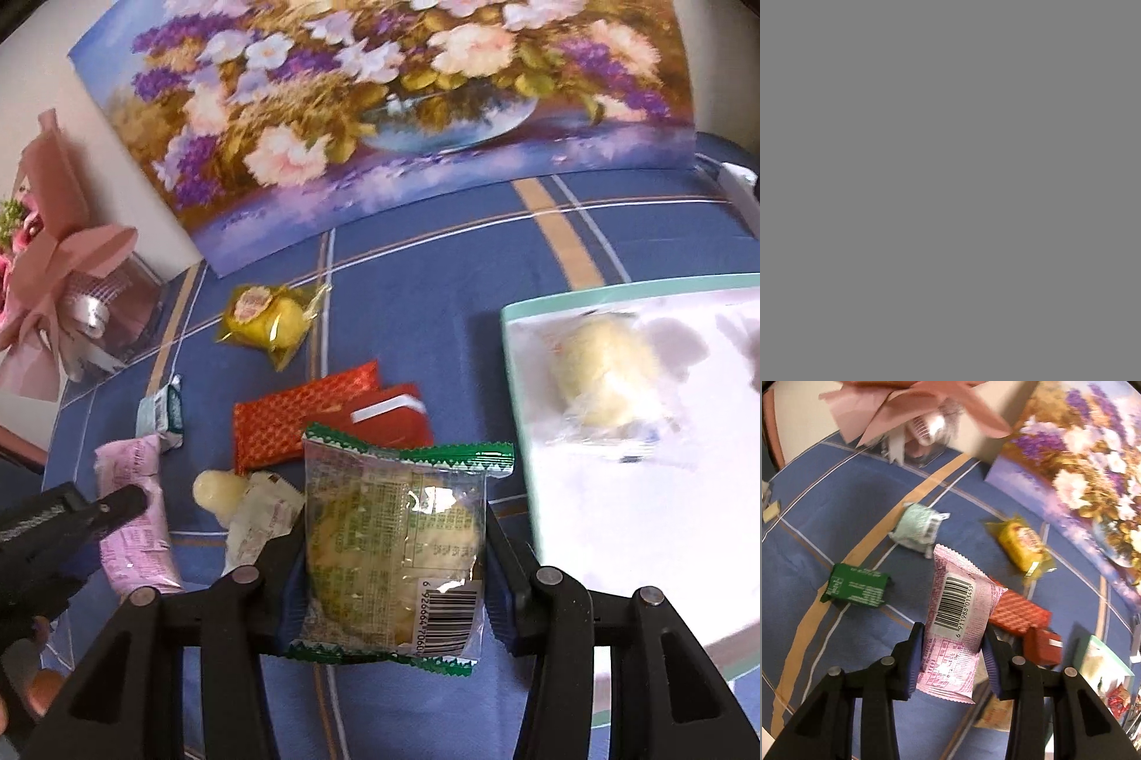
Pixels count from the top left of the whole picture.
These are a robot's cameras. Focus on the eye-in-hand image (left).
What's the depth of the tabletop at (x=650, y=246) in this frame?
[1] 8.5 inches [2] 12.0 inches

[1] 8.5 inches

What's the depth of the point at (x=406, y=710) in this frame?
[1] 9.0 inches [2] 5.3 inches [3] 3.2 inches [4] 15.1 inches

[2] 5.3 inches

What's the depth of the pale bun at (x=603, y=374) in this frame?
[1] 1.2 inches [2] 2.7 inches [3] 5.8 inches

[3] 5.8 inches

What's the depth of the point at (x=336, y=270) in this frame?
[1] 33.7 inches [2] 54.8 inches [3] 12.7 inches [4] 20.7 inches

[3] 12.7 inches

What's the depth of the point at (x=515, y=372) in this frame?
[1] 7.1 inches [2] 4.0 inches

[1] 7.1 inches

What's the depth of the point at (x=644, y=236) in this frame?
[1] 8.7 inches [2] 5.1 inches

[1] 8.7 inches

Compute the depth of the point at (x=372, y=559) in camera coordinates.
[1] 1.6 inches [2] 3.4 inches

[2] 3.4 inches

